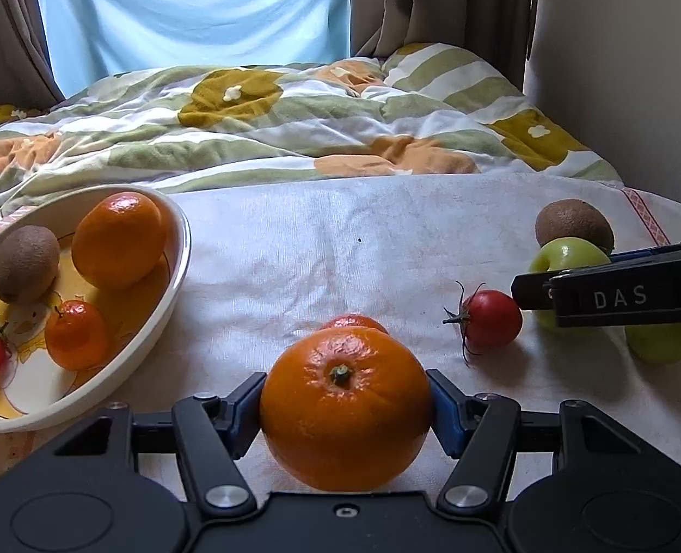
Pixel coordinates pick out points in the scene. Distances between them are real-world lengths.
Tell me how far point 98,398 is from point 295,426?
110 millimetres

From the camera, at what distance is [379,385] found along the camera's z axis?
113 millimetres

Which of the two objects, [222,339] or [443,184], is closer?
[222,339]

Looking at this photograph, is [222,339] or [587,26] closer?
[222,339]

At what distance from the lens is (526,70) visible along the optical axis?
120.1 cm

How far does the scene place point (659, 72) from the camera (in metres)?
0.63

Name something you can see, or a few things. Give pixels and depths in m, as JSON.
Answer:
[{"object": "orange", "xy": [345, 414], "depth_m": 0.107}, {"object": "white cloth", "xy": [353, 248], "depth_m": 0.260}]

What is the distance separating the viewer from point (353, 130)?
0.74m

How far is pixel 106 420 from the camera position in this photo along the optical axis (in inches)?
3.32

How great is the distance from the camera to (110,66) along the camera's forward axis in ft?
3.96

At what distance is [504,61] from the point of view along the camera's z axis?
3.894 feet

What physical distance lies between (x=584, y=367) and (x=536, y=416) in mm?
132

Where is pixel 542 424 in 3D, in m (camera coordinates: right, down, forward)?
(0.051, 0.037, 0.088)

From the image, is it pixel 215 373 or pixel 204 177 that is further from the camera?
pixel 204 177

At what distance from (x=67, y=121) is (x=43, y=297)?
1046 mm

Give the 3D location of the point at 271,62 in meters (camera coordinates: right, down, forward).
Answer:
(-0.251, -0.779, 1.317)

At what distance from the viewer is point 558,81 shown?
1043 millimetres

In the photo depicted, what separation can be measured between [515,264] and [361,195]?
12.5cm
